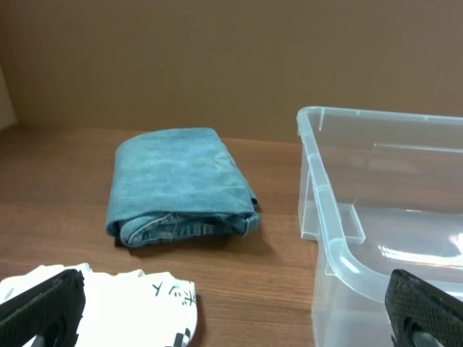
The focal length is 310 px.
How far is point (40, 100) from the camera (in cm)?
62.5
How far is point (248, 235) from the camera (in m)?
0.37
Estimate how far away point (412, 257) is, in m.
0.35
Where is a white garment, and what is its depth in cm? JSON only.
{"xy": [139, 312], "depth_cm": 24.3}
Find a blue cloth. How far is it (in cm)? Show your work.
Location: (182, 196)
Endpoints: (111, 193), (243, 178)
Apparent span = √((243 - 111)² + (193 - 178)²) = 133 px
Physical span ≈ 16.3 cm
Depth = focal length × physical span / apparent span = 310 × 16.3 / 133 = 38.0 cm
